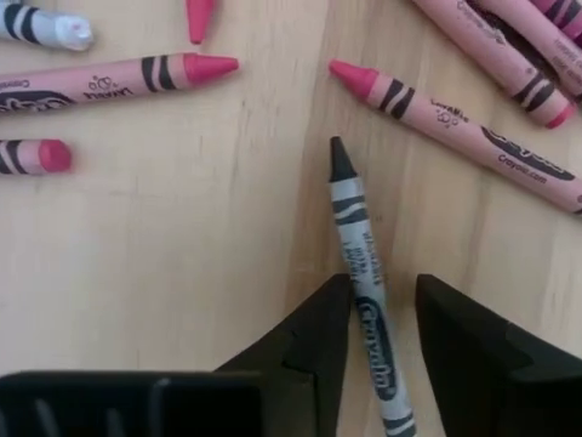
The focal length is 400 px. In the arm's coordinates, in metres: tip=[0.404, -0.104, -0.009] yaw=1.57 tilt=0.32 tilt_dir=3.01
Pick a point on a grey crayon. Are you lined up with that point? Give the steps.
Grey crayon: pixel (363, 285)
Spot straight below the gripper: (388, 287)
Gap right in the picture ~ -0.008 m
Gap up in the picture ~ 0.002 m
Picture right, in the arm's axes = (cos(yaw), sin(yaw)) = (cos(1.57), sin(1.57)) = (0.001, 1.000)
Picture up, in the arm's axes = (-sin(yaw), cos(yaw)) = (-1.000, 0.001)
Move = gap right * picture right + gap up * picture up = -0.008 * (0.001, 1.000) + 0.002 * (-1.000, 0.001) = (-0.002, -0.008) m
Target = tip + move = (0.404, -0.104) + (-0.002, -0.008) = (0.402, -0.112) m
Distance to move = sqrt((-0.002)**2 + (-0.008)**2) = 0.008 m
Lined up (within 0.02 m)? 0.008 < 0.02, so yes
